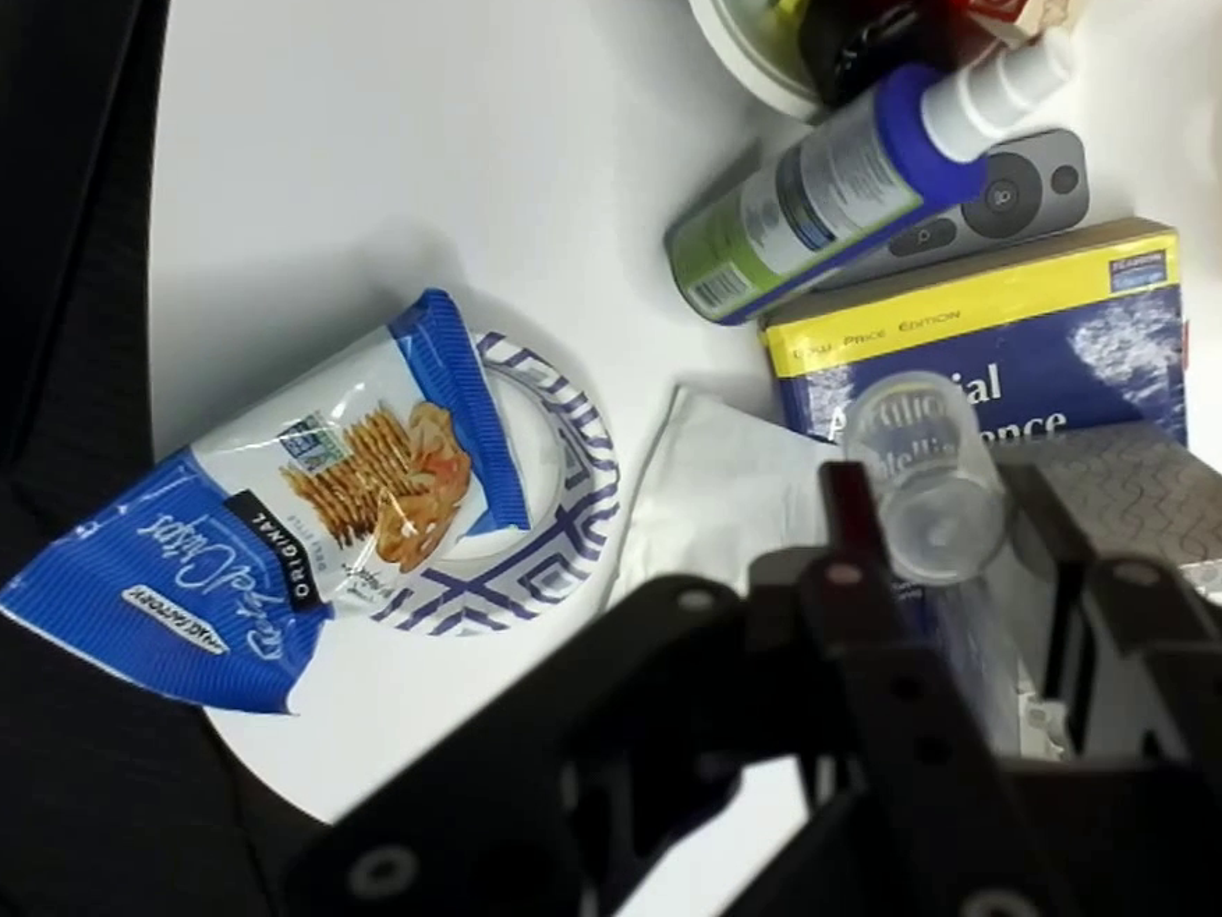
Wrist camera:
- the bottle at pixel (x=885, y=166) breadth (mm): 44
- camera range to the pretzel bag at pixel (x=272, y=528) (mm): 416
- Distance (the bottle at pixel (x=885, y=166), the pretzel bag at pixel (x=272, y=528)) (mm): 283
